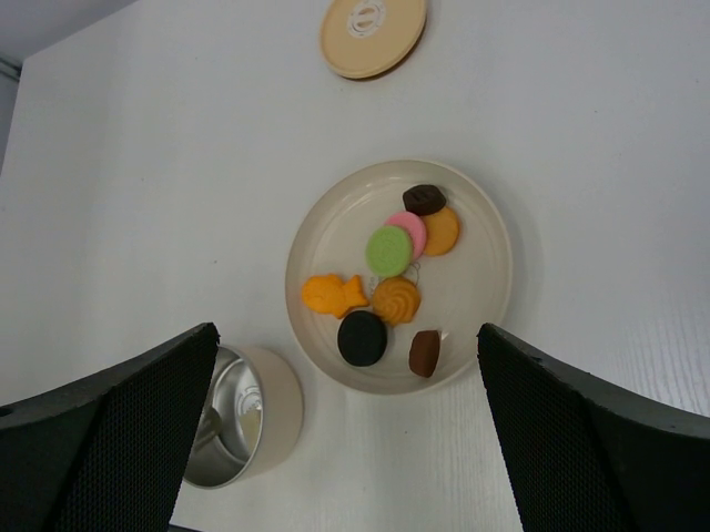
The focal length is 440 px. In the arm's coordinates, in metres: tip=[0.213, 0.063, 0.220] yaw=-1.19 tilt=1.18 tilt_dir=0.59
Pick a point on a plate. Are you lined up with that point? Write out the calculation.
Plate: at (489, 255)
Going straight down, the gripper lands at: (467, 359)
Offset right in the picture ≈ 0.020 m
Offset up in the picture ≈ 0.080 m
Picture right, in the arm's axes = (cos(yaw), sin(yaw)) = (cos(-1.19), sin(-1.19)) = (0.372, -0.928)
Picture up, in the arm's axes = (-sin(yaw), cos(yaw)) = (0.928, 0.372)
Move = offset right * picture right + offset up * picture up = 0.020 * (0.372, -0.928) + 0.080 * (0.928, 0.372) = (0.082, 0.011) m
Target = tip + move = (0.213, 0.063) + (0.082, 0.011) = (0.295, 0.074) m
Length of the move = sqrt(0.082^2 + 0.011^2) = 0.083 m
Lined up (within 0.02 m)? 0.083 >= 0.02, so no
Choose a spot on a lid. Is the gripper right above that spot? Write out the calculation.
Lid: at (373, 33)
Going straight down, the gripper lands at: (467, 359)
Offset right in the picture ≈ -0.073 m
Offset up in the picture ≈ 0.322 m
Picture right, in the arm's axes = (cos(yaw), sin(yaw)) = (cos(-1.19), sin(-1.19)) = (0.372, -0.928)
Picture up, in the arm's axes = (-sin(yaw), cos(yaw)) = (0.928, 0.372)
Move = offset right * picture right + offset up * picture up = -0.073 * (0.372, -0.928) + 0.322 * (0.928, 0.372) = (0.272, 0.188) m
Target = tip + move = (0.213, 0.063) + (0.272, 0.188) = (0.485, 0.251) m
Length of the move = sqrt(0.272^2 + 0.188^2) = 0.331 m
Lined up (within 0.02 m)? 0.331 >= 0.02, so no
